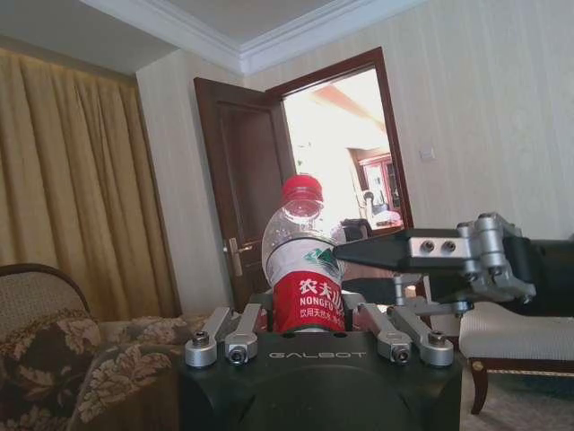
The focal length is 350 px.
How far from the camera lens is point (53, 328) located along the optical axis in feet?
4.40

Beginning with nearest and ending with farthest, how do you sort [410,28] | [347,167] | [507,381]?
[507,381], [410,28], [347,167]

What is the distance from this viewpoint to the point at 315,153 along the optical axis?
2.77 m

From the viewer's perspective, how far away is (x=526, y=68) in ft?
6.62

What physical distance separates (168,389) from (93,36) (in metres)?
2.09

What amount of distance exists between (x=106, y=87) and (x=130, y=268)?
1.40 metres

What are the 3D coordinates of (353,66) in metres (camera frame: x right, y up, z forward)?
(0.455, 1.069, 2.461)

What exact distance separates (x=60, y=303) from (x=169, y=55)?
5.341 ft

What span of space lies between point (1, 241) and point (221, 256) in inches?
47.60

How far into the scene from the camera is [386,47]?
2.36 meters

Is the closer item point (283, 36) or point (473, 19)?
point (473, 19)

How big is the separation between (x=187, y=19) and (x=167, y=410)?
2.43 m

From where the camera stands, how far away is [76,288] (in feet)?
5.62

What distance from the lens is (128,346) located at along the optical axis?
1210 millimetres

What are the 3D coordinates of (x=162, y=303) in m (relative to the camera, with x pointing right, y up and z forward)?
(-1.003, -0.663, 2.807)

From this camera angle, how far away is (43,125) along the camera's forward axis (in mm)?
2241

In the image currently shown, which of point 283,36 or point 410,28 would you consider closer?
point 410,28

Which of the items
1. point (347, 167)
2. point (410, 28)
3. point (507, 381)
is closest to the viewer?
point (507, 381)

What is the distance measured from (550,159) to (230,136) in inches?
75.27

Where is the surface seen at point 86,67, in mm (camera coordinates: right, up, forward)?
(-1431, 1077, 2480)

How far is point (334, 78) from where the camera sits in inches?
100.48

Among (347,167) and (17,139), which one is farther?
(347,167)

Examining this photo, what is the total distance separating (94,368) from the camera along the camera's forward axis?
1163 mm
